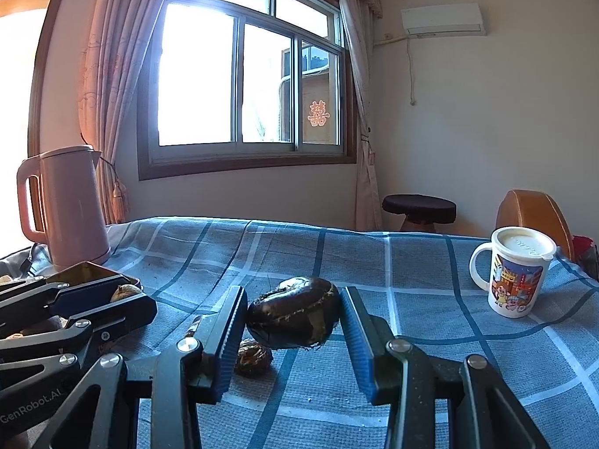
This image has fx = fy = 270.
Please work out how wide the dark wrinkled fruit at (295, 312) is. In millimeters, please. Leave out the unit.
39
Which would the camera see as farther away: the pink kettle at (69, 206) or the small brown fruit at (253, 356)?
pink kettle
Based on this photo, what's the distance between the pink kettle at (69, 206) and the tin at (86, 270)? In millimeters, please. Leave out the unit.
145
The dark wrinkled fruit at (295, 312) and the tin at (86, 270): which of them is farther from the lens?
tin
